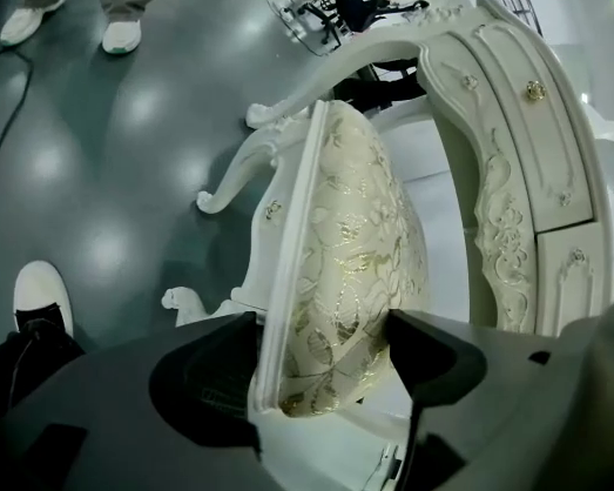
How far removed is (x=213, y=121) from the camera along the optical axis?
48.3 cm

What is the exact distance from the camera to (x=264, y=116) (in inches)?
19.46

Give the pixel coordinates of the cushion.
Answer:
(353, 237)

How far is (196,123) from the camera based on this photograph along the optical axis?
44.7 cm

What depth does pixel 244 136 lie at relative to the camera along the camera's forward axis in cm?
56.0

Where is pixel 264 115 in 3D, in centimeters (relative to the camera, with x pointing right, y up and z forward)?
(-14.8, 42.2, 49.4)

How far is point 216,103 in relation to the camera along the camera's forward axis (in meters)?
0.49

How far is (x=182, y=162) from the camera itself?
427mm

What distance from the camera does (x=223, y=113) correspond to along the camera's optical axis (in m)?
0.51

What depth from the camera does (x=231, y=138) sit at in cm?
53.0
